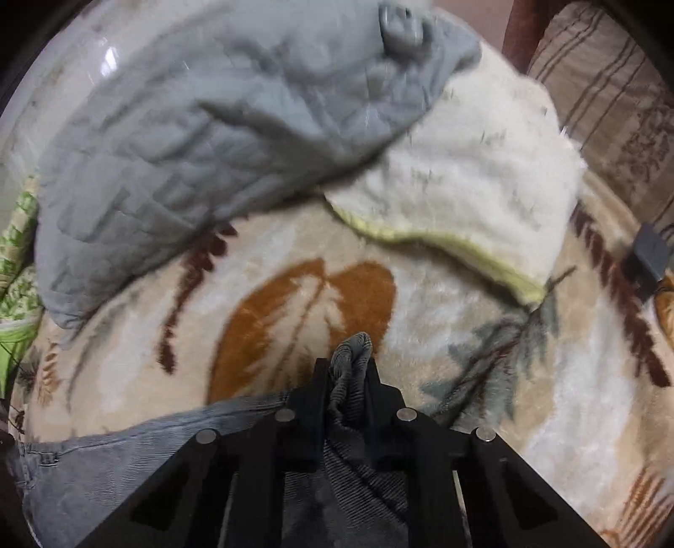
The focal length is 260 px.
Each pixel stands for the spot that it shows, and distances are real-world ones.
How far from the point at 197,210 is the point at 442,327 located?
0.688ft

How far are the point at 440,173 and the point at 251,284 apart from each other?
15.7 cm

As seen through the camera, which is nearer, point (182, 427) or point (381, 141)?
point (182, 427)

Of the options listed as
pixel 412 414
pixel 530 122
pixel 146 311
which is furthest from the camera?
pixel 146 311

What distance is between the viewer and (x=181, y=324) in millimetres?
185

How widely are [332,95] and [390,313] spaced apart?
14.9 cm

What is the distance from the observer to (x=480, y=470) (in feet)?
0.17

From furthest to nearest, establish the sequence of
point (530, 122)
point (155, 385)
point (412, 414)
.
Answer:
point (155, 385)
point (530, 122)
point (412, 414)

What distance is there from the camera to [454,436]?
69 mm

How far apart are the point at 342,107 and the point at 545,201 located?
143 mm

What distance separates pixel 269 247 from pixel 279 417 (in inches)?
6.26

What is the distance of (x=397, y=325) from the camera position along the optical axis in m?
0.15

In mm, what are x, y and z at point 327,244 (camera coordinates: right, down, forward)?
(-11, -41, 198)

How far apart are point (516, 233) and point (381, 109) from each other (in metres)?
0.12

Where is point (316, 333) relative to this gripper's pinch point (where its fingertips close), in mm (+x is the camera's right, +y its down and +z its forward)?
(-17, -14, 31)

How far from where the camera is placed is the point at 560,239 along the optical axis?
0.11 m

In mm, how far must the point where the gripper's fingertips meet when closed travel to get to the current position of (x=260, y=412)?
55

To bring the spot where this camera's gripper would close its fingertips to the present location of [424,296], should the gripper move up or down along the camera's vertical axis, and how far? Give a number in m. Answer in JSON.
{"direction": "up", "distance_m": 0.037}

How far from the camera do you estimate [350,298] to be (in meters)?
0.17

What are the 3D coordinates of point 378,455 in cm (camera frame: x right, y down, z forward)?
(1.1, 4.6, 6.5)

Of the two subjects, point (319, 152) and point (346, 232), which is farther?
point (346, 232)

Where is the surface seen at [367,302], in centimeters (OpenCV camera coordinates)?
(1.7, 0.4, 16.3)

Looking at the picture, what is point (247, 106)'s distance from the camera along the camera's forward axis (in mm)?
132

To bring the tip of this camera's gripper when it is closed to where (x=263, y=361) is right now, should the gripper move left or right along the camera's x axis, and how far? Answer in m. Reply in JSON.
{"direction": "left", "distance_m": 0.051}

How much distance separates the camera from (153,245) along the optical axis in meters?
0.20

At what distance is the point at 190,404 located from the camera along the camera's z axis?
146 mm

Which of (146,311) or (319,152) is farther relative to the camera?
(146,311)
